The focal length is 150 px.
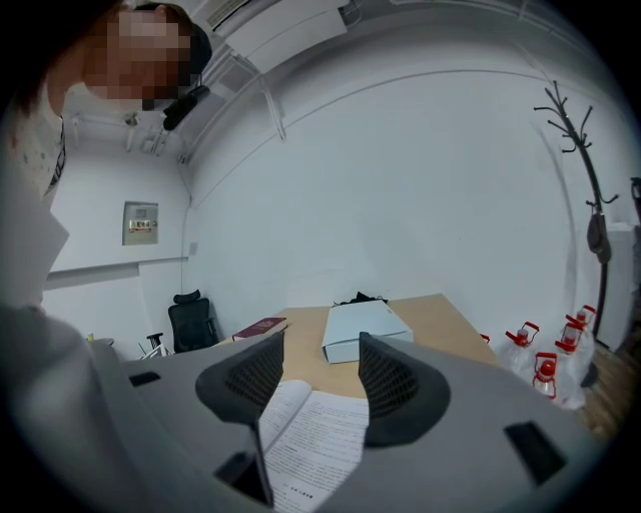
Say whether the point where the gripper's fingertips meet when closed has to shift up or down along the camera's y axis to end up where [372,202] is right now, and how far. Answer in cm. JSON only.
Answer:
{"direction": "up", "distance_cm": 34.5}

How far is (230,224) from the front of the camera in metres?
1.261

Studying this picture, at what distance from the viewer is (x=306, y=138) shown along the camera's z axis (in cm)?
87.5

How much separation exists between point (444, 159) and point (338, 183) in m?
0.596

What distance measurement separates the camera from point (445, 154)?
558 mm

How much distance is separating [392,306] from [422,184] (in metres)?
0.626

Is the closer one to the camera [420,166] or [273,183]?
[420,166]

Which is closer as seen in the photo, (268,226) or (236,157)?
(268,226)

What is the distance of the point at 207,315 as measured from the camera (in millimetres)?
1383

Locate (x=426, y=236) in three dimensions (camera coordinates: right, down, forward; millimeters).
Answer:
(519, -103, 655)

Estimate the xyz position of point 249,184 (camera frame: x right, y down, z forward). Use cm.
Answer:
(-59.1, -60.8, 112.1)

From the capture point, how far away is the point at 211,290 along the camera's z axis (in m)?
1.532

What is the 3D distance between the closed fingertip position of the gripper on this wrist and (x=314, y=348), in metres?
0.442

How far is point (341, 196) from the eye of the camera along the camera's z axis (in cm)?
82.1

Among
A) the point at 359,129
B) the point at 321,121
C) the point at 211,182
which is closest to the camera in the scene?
the point at 359,129

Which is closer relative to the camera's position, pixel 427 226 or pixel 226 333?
pixel 427 226

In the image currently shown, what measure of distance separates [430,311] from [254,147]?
1645mm

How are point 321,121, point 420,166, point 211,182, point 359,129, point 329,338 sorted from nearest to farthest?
point 329,338 → point 420,166 → point 359,129 → point 321,121 → point 211,182

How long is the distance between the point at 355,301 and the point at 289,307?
0.483 meters

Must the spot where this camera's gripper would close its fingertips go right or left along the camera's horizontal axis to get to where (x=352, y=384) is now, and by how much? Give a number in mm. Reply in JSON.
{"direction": "right", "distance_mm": 77}

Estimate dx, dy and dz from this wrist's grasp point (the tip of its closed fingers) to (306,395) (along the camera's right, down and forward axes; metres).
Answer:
(-0.022, 0.235, 0.144)

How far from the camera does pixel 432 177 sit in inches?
23.96

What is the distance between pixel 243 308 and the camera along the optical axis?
4.203 feet

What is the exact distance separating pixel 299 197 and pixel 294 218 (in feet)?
0.461

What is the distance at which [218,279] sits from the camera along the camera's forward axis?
143.2cm

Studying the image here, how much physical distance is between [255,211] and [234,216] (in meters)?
0.287

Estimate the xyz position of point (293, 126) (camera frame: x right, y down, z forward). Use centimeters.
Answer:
(-20.0, -97.5, 90.8)
